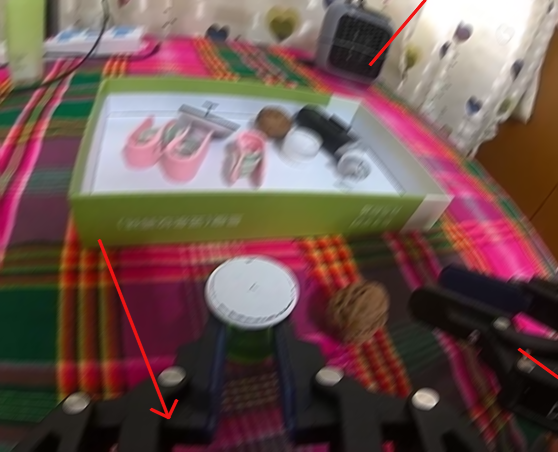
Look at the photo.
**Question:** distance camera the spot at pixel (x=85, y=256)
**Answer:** Approx. 13.1 cm

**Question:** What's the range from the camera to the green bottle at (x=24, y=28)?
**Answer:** Approx. 19.1 cm

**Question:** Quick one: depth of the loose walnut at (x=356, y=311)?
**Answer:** Approx. 13.0 cm

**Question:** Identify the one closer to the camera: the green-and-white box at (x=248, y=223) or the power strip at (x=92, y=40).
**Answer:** The green-and-white box

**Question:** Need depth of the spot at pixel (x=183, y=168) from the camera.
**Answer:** Approx. 17.7 cm

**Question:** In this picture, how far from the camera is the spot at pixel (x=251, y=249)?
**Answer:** Approx. 16.6 cm

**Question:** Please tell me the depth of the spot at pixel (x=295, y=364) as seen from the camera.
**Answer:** Approx. 8.3 cm

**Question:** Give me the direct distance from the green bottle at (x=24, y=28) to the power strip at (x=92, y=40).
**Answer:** Approx. 12.0 cm

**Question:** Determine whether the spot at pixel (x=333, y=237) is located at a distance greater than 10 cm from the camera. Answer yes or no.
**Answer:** Yes

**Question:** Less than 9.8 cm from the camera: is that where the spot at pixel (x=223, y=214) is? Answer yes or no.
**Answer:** No

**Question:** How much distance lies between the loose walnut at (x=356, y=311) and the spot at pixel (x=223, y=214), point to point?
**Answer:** Approx. 7.5 cm

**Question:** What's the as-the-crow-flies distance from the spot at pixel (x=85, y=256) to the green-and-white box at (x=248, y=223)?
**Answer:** Approx. 8.4 cm

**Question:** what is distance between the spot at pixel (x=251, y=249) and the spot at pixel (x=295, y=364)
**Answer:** Approx. 9.0 cm

